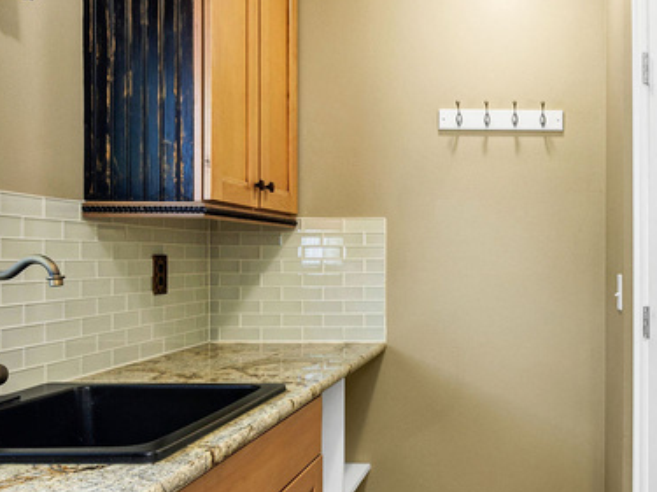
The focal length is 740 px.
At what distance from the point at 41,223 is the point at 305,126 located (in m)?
1.14

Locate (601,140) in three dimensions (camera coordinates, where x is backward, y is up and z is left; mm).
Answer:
(-2628, 403, -1027)

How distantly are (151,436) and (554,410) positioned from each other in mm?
1449

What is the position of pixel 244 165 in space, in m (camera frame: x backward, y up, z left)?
(-2.44, 0.24, 0.22)

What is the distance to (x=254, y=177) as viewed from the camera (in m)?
2.51

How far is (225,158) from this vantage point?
2297 millimetres

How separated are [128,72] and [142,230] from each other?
0.51 metres

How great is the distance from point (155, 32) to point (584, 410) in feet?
6.17

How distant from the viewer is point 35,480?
1179 millimetres

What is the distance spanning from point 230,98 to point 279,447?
109 cm

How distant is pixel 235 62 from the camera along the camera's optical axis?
239cm

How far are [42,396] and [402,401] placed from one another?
134cm

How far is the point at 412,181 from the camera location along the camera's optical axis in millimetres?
2854

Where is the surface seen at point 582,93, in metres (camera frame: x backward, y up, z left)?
(-2.66, 0.58, -0.96)

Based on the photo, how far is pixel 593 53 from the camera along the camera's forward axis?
2.66m

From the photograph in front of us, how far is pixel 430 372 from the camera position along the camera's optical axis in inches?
111

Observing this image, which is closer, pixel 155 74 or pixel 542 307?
pixel 155 74

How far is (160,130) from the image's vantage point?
2222 mm

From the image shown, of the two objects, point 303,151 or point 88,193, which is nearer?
point 88,193

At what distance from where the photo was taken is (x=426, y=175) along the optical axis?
2.84 metres
